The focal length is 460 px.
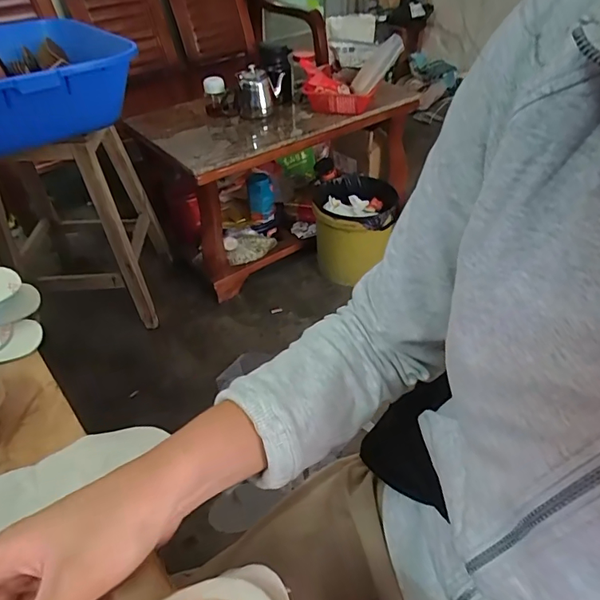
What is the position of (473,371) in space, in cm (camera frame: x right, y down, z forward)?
(9.9, 4.1, 26.4)

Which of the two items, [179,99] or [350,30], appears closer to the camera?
[350,30]

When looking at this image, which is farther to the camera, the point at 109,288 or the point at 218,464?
the point at 109,288

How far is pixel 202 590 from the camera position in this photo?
23.8 cm

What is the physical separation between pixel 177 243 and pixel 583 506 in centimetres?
145.7

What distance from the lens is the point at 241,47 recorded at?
221.4cm

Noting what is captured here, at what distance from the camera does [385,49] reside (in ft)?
4.110

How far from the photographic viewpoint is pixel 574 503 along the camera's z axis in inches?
8.12

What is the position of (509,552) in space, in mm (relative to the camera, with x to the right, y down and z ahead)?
(116, 140, 257)

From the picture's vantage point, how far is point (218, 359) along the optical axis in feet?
4.271

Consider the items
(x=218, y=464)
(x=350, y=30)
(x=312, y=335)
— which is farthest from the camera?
(x=350, y=30)

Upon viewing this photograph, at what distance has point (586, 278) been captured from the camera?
20.6cm

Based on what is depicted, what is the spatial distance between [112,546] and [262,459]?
4.33 inches

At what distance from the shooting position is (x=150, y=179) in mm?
1370

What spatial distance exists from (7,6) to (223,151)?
1196 mm

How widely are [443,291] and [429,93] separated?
2.180 metres

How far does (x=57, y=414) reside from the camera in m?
0.384

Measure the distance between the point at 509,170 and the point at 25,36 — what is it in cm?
153.7

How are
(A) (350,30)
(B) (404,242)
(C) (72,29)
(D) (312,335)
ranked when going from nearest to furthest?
(B) (404,242)
(D) (312,335)
(C) (72,29)
(A) (350,30)

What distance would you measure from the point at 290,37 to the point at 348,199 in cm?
122.0

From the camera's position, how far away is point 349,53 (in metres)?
1.349

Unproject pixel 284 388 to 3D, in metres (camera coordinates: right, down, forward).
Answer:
(-0.011, 0.061, 0.319)

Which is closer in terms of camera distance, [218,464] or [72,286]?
[218,464]
